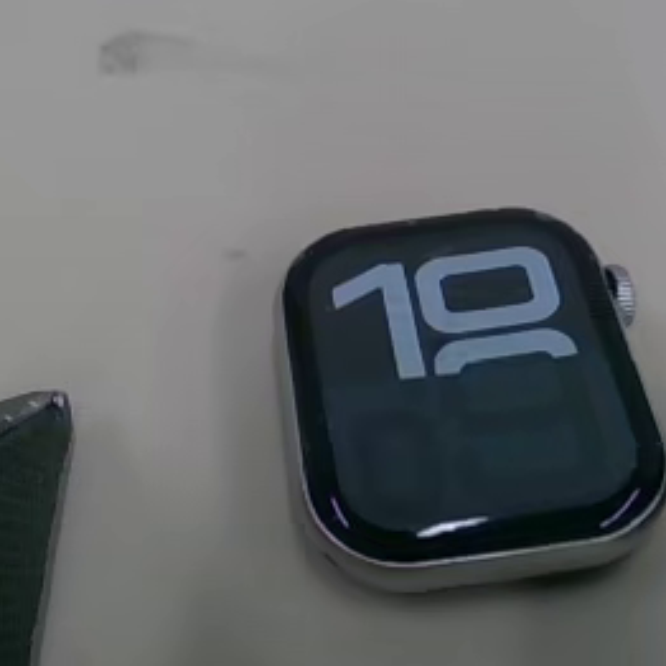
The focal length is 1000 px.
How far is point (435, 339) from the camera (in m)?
0.095
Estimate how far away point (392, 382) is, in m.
0.092
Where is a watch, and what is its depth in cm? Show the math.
Location: (471, 423)
Endpoints: (288, 423), (636, 376)
Span in pixels = sqrt((636 - 288)^2 + (423 - 376)^2) = 351 px
Actual span: about 3.3 cm
Distance from the camera = focal length * actual span / span in pixels = 1000 * 3.3 / 351 = 9.4 cm
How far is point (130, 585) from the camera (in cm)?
9.1
